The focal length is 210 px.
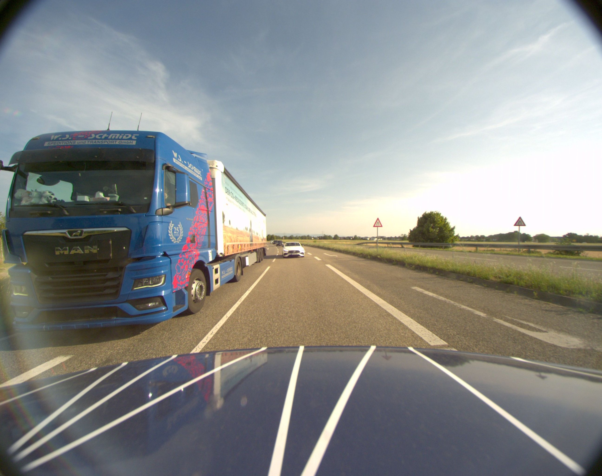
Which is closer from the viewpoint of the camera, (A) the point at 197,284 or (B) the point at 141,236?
(B) the point at 141,236

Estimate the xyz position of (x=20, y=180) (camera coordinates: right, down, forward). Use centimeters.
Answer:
(-456, -96, 342)

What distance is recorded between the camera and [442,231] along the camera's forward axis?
97.0 ft

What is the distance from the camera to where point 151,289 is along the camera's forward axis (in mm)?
3508

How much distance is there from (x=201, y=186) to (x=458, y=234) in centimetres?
3440

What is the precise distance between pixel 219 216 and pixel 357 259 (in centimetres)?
1241

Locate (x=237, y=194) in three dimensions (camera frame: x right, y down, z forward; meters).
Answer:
(-2.63, -1.87, 8.62)

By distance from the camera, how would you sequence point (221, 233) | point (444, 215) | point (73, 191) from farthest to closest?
point (444, 215), point (221, 233), point (73, 191)

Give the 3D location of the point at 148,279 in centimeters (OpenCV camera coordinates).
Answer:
(-244, 63, 337)

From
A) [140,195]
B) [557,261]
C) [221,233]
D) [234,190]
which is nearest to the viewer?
[140,195]

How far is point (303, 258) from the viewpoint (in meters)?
18.6

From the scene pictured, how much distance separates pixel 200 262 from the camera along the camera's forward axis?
495 centimetres

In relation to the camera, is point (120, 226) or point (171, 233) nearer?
point (120, 226)

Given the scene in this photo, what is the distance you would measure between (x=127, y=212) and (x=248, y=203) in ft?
26.3

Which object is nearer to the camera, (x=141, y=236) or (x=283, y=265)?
(x=141, y=236)

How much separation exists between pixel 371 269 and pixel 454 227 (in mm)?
25351

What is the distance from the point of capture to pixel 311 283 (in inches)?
322

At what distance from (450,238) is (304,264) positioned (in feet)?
81.9

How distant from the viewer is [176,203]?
12.1ft

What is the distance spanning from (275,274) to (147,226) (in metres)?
7.65

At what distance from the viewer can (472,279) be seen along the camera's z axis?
7.03 metres

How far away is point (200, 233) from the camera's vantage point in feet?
16.7

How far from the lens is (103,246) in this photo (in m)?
3.23
